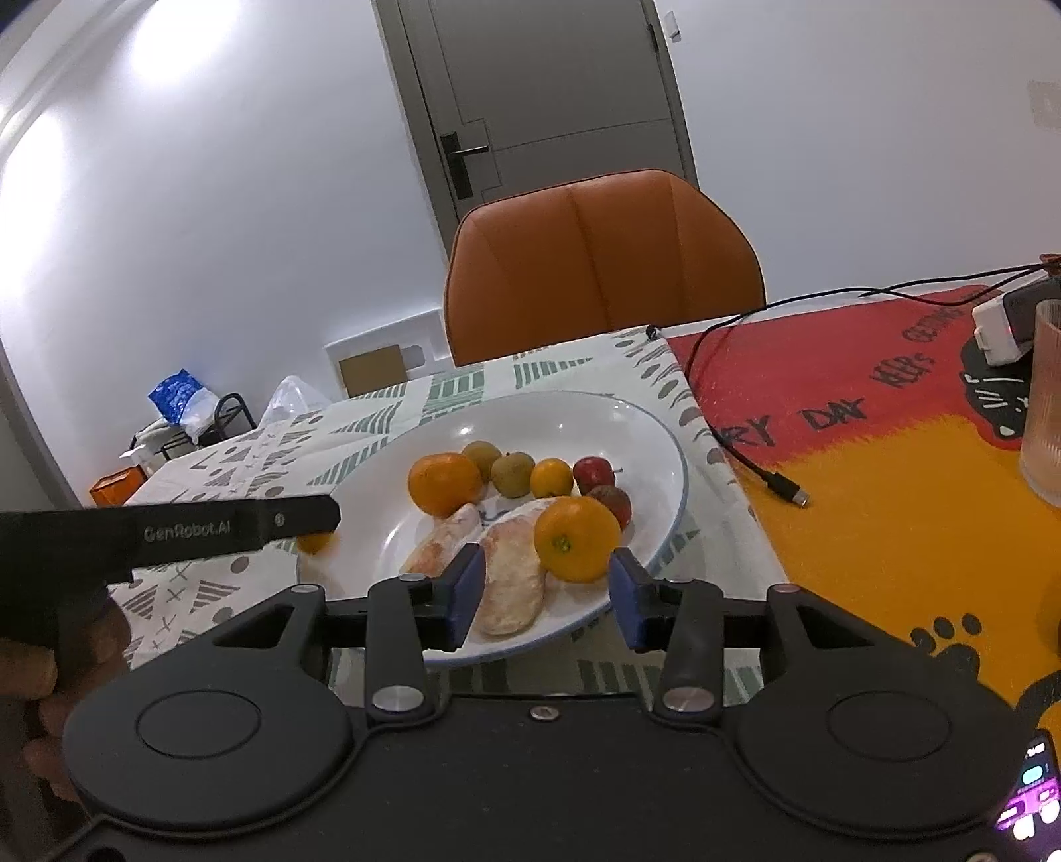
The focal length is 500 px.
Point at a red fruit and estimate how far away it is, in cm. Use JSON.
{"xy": [609, 495], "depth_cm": 23.4}
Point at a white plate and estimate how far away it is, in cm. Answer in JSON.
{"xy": [381, 528], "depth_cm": 28.6}
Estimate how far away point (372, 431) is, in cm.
42.7
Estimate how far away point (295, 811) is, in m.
0.04
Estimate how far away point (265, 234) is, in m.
1.48
